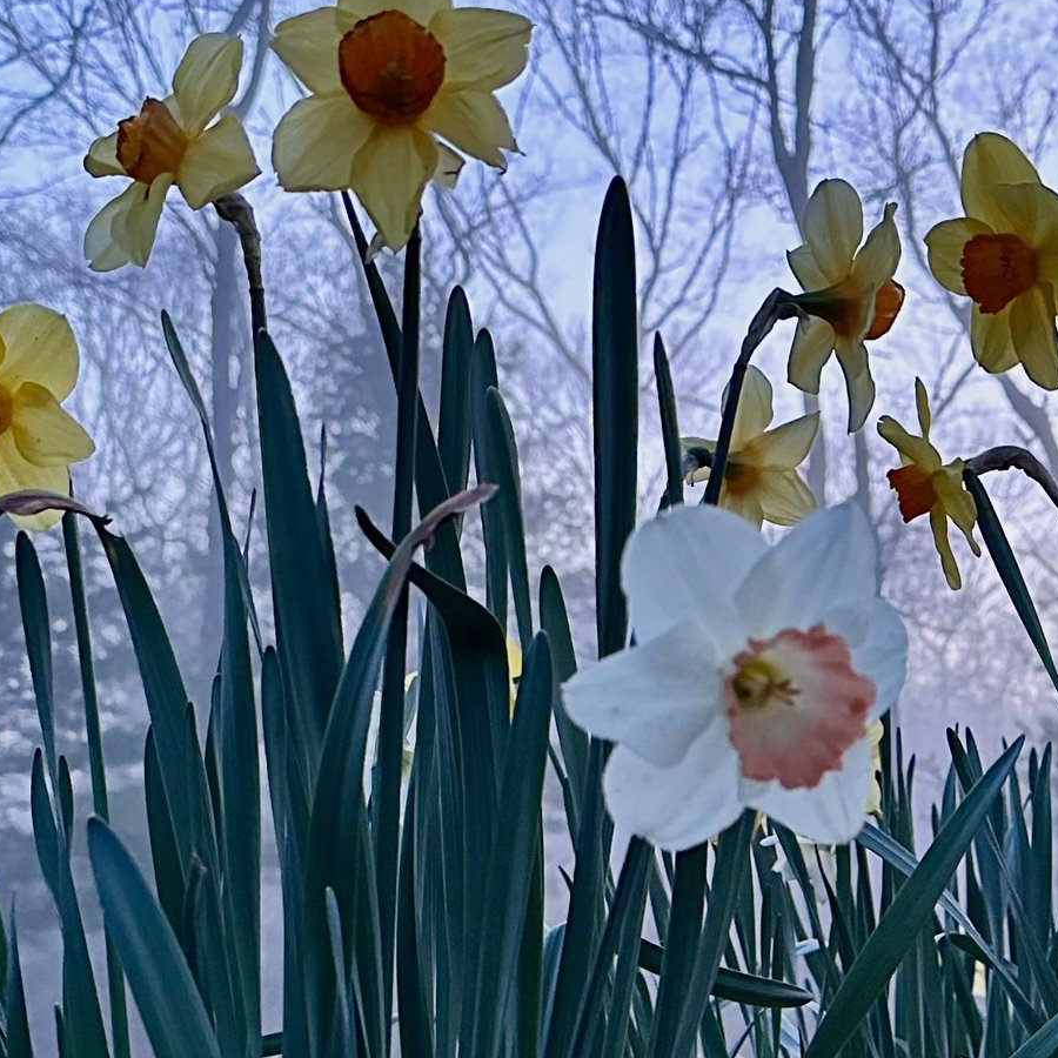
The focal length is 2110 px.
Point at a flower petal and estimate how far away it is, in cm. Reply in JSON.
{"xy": [650, 694], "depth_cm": 50.1}
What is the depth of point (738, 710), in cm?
50.8
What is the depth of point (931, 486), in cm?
82.9
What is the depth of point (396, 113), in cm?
65.2
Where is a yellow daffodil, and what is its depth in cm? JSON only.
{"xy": [395, 91], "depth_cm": 64.9}
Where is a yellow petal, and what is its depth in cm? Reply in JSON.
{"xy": [394, 179], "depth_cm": 64.5}
